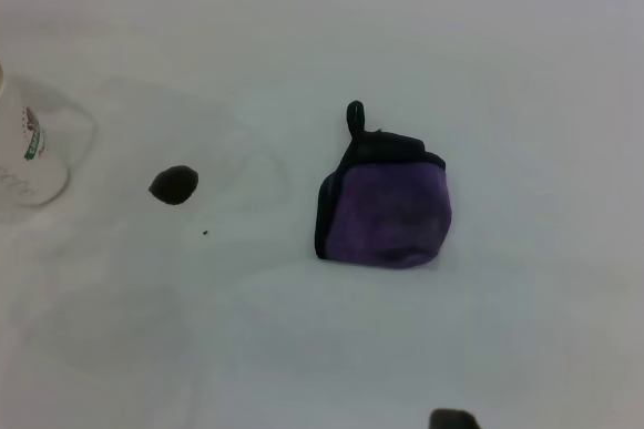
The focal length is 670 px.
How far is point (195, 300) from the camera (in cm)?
55.4
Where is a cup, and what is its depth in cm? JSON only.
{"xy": [7, 143], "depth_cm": 55.9}
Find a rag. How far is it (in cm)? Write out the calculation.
Pixel: (388, 210)
Opposite edges: (328, 176), (451, 217)
Apparent span = sqrt((451 - 328)**2 + (217 - 176)**2) = 130 px
Physical span ~ 11.4 cm
Distance from the camera = focal length * physical span / apparent span = 670 * 11.4 / 130 = 58.8 cm
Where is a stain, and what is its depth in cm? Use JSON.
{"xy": [175, 184], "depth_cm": 61.9}
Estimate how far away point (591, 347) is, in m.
0.51
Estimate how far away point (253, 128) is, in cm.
64.5
